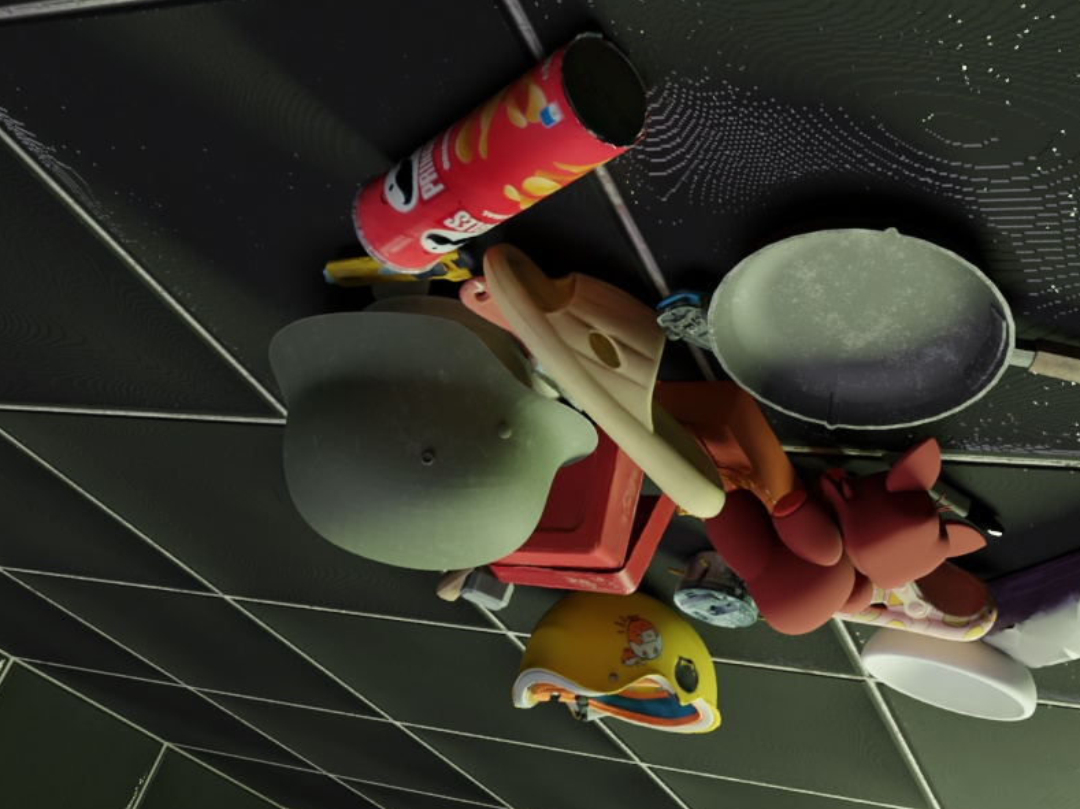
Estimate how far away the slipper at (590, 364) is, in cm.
92.2
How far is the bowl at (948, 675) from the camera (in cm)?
126.0
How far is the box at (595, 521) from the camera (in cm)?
113.2
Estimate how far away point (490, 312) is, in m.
0.957
